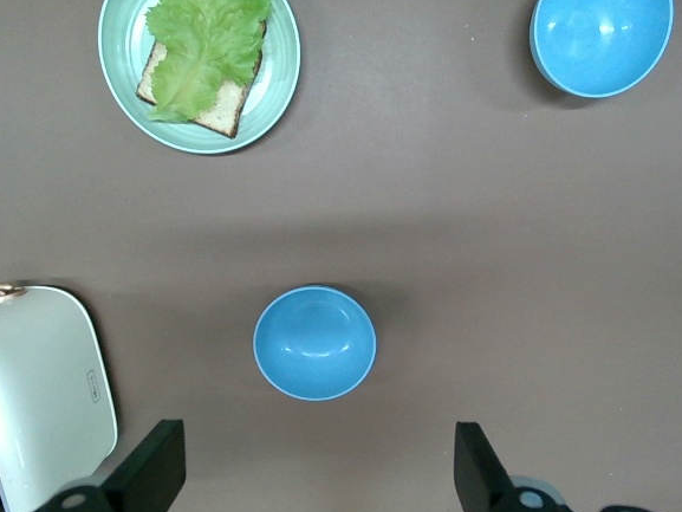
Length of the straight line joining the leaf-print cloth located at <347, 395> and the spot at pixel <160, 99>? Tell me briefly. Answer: There isn't a leaf-print cloth in this view.
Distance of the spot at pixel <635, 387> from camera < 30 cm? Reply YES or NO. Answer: NO
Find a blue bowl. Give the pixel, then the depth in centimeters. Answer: <313, 343>, 55.3 cm
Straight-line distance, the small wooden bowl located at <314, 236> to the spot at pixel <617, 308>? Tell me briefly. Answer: The camera can't see the small wooden bowl from here.
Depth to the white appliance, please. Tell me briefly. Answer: The distance between the lens and the white appliance is 43.5 cm.
